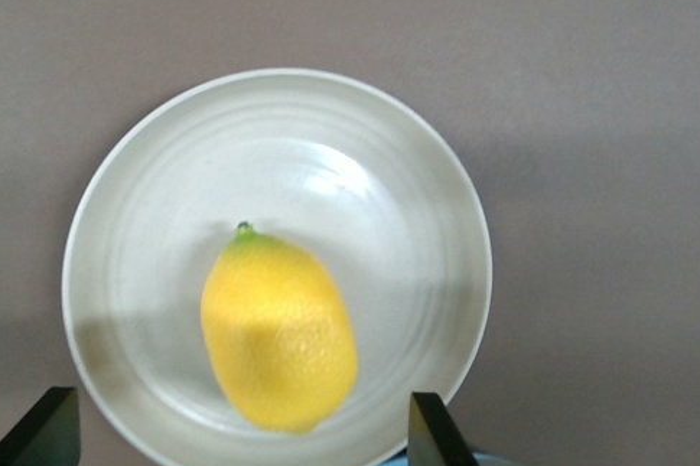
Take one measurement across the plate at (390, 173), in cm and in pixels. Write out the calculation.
True span: about 19.2 cm
Edges: (62, 282), (491, 282)
Apparent span = 491 - 62 = 429 px
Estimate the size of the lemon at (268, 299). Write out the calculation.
True span: about 9.0 cm
Edges: (246, 223), (306, 432)
Apparent span = sqrt((306 - 246)^2 + (432 - 223)^2) = 217 px
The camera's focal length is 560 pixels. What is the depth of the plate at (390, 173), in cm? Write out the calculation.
Depth = focal length * true span / apparent span = 560 * 19.2 / 429 = 25.1 cm
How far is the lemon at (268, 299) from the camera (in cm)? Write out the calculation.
Depth = focal length * true span / apparent span = 560 * 9.0 / 217 = 23.2 cm
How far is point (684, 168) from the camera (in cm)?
29.7
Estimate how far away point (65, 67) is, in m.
0.249
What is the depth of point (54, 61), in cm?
24.8
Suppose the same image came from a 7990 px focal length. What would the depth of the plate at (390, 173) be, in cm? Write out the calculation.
Depth = focal length * true span / apparent span = 7990 * 19.2 / 429 = 357.6 cm
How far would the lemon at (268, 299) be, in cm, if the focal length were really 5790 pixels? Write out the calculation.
Depth = focal length * true span / apparent span = 5790 * 9.0 / 217 = 240.1 cm
